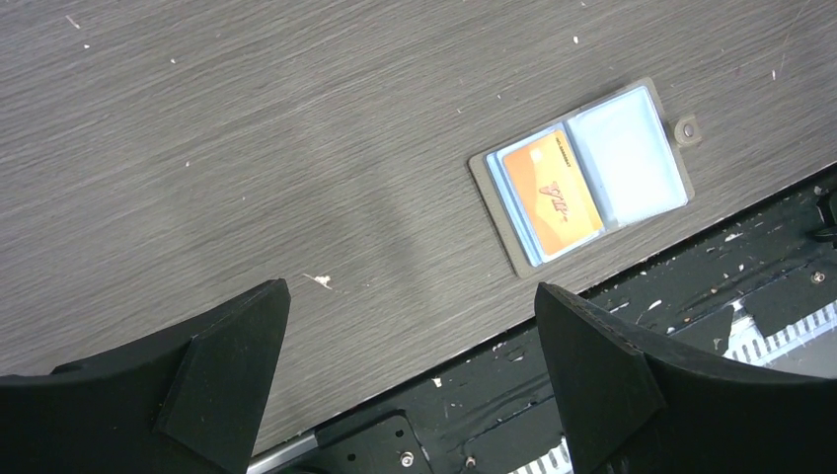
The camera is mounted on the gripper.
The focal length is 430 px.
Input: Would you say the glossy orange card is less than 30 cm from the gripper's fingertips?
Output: yes
